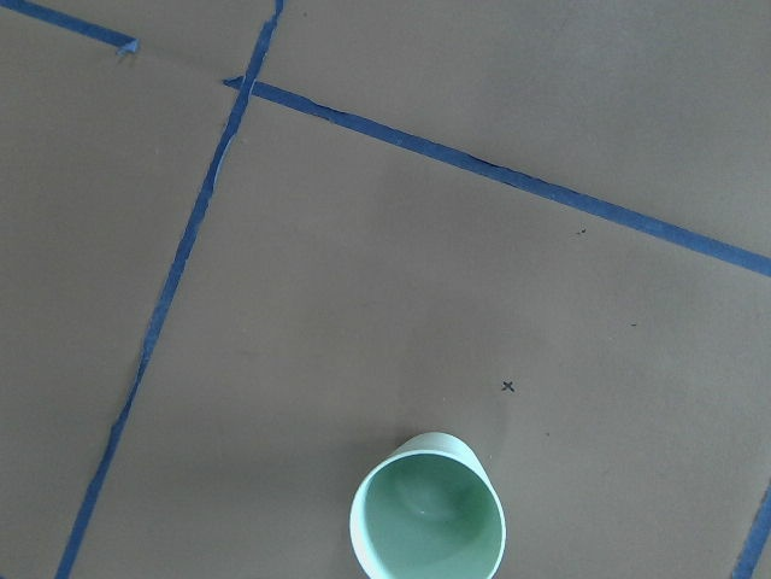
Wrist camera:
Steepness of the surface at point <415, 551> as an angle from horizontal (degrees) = 84 degrees
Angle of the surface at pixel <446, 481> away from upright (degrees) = 89 degrees
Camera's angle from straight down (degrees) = 9 degrees
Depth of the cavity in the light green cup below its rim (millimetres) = 78 mm
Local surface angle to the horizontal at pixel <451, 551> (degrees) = 84 degrees
